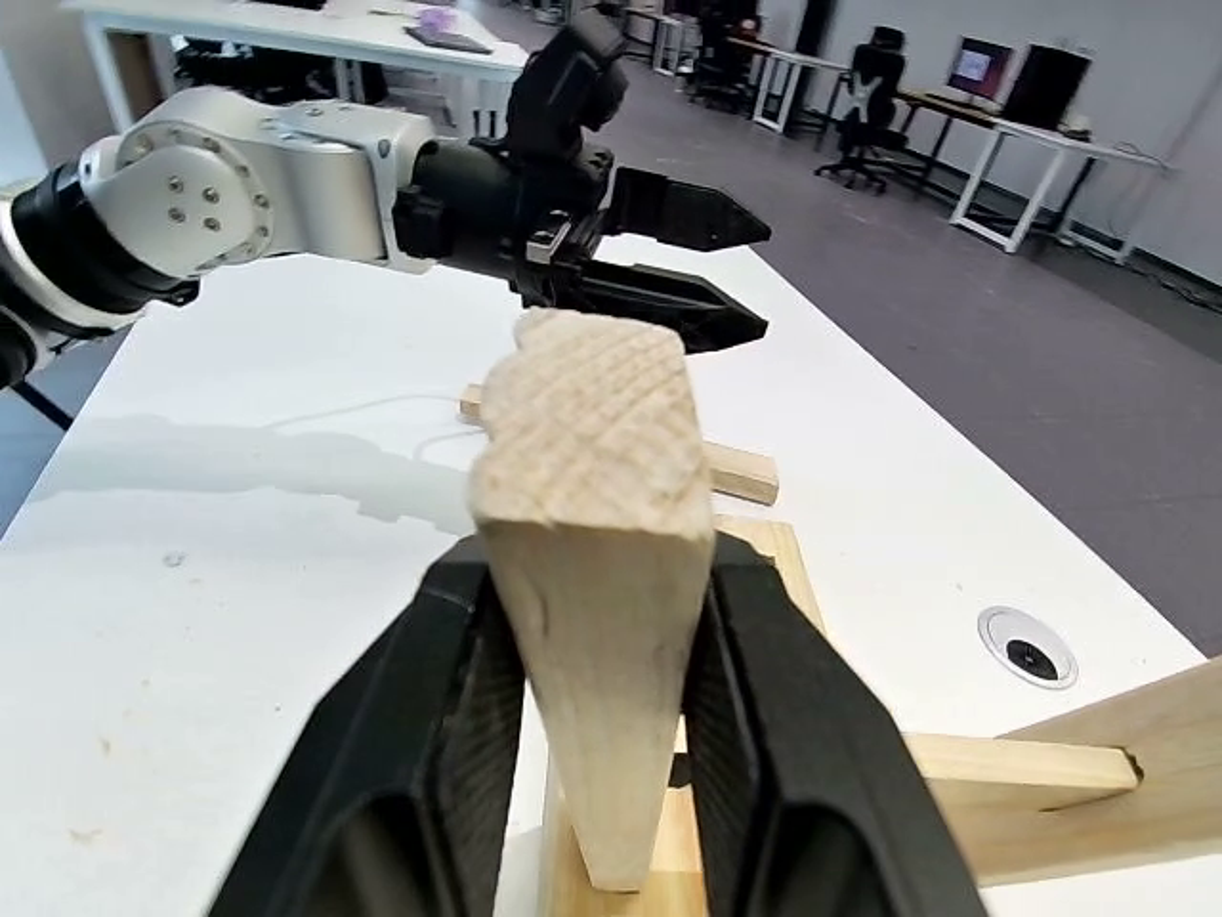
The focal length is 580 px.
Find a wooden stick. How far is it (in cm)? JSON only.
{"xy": [592, 501], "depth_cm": 6.2}
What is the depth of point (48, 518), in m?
0.30
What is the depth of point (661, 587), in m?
0.07
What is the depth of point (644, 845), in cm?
13.2
